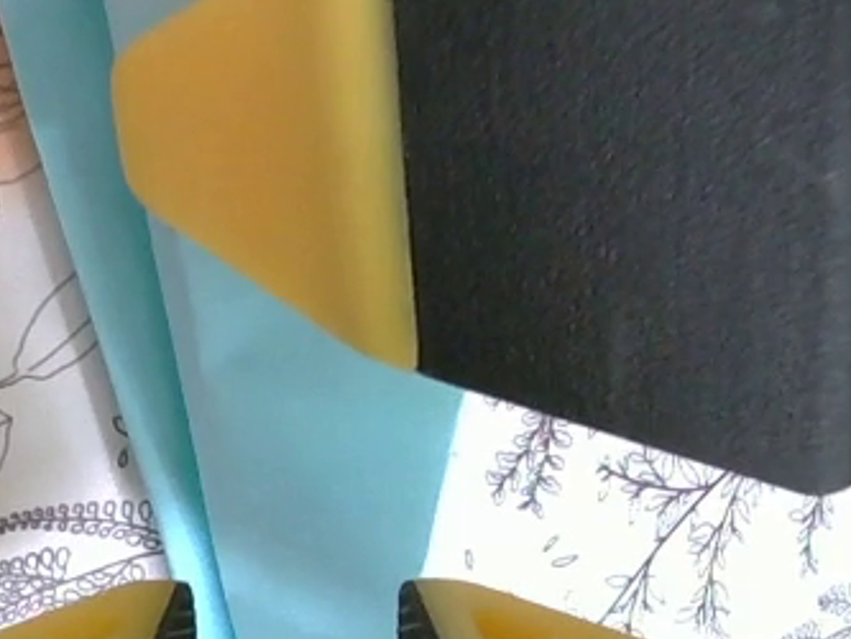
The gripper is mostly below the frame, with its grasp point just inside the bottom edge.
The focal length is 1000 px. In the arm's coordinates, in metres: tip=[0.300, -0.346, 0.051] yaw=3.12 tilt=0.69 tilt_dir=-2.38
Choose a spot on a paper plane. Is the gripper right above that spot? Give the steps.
Paper plane: at (297, 486)
Spot straight below the gripper: (153, 538)
Offset right in the image ≈ 0.019 m
Offset up in the image ≈ 0.005 m
Image right, in the arm's axes = (cos(yaw), sin(yaw)) = (cos(3.12), sin(3.12)) = (-1.000, 0.022)
Image up, in the arm's axes = (-sin(yaw), cos(yaw)) = (-0.022, -1.000)
Move = offset right · image right + offset up · image up = 0.019 · (-1.000, 0.022) + 0.005 · (-0.022, -1.000) = (-0.019, -0.005) m
New position = tip + move = (0.300, -0.346) + (-0.019, -0.005) = (0.281, -0.351) m
Length of the move = √((-0.019)² + (-0.005)²) = 0.01965 m
Lined up (within 0.02 m)? 0.01965 < 0.02, so yes
